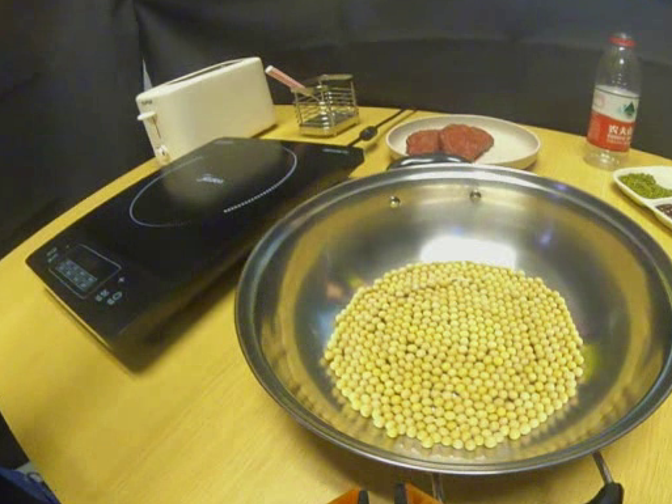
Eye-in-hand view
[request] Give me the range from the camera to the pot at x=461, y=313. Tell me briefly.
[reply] The camera sees the pot at x=461, y=313 at a depth of 27.3 cm.
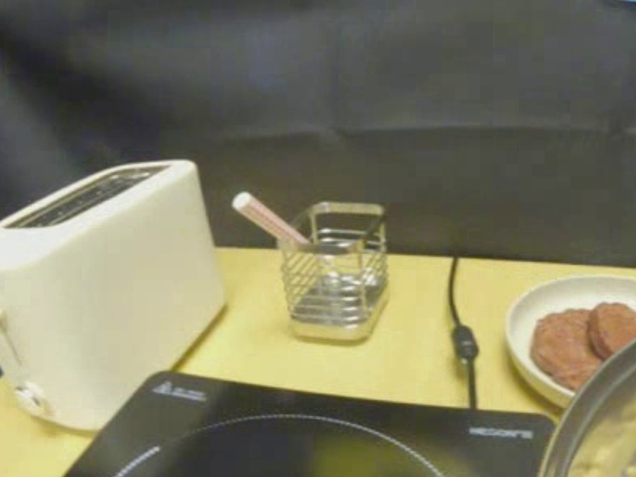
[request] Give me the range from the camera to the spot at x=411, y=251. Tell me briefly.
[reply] The camera sees the spot at x=411, y=251 at a depth of 63.8 cm.
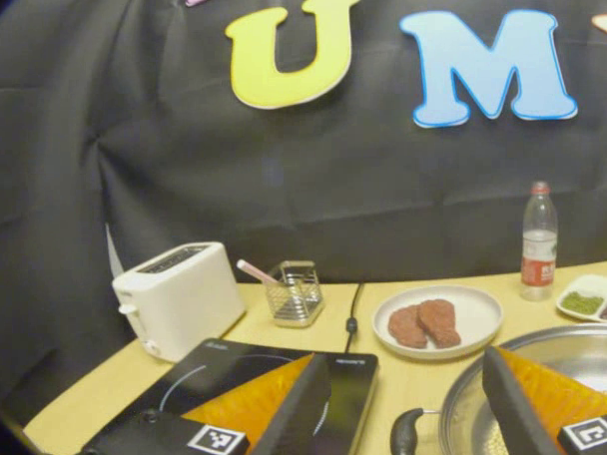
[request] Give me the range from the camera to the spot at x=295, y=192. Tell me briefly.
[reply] The camera sees the spot at x=295, y=192 at a depth of 73.2 cm.
